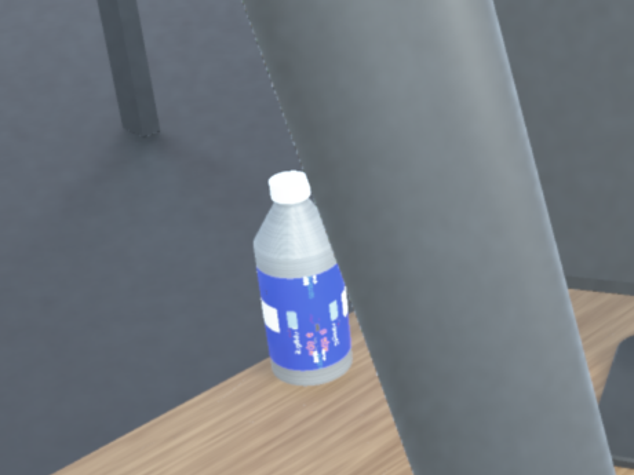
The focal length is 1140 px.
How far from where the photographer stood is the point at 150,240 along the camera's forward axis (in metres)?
2.896

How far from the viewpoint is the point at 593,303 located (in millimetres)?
995

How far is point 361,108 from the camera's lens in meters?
0.290

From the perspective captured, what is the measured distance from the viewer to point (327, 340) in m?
0.916

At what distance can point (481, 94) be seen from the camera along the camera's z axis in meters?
0.297

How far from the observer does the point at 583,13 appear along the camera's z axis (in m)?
0.735

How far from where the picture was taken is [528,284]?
31.9 cm

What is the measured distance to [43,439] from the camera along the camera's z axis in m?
2.193

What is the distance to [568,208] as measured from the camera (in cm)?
80.5
